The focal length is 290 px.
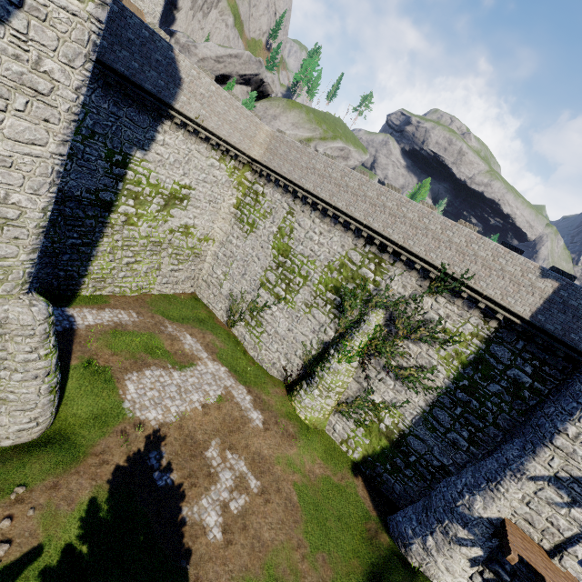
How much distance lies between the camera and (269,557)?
42.0 feet

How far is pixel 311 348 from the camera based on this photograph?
2156cm

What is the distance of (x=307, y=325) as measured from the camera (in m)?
21.9

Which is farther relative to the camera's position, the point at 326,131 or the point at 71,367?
the point at 326,131

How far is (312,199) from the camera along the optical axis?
2123 cm

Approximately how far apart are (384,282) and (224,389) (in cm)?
1259

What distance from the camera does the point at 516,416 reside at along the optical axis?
51.1 feet

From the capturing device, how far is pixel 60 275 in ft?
58.0

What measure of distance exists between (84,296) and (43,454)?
10693 mm

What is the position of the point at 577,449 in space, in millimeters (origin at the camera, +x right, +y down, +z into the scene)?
(11993, 6633, 12164)

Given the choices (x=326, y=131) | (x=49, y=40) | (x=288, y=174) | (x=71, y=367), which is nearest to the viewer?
(x=49, y=40)

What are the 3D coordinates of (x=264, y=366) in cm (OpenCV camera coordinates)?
(-220, 616, 2389)

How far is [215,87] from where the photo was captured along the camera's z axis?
18.3 meters

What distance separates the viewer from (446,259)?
1680 centimetres

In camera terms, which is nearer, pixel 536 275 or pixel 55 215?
pixel 536 275

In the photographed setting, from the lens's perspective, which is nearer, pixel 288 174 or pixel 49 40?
pixel 49 40

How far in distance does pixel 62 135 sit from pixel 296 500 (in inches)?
740

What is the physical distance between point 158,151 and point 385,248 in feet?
52.0

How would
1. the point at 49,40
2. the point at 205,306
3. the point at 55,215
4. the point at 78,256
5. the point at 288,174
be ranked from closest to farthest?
the point at 49,40
the point at 55,215
the point at 78,256
the point at 288,174
the point at 205,306

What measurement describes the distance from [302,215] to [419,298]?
405 inches

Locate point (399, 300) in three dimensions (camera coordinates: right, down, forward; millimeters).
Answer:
(6786, 596, 18172)

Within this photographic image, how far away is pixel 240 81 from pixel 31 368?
204 ft

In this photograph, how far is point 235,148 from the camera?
22.1 m
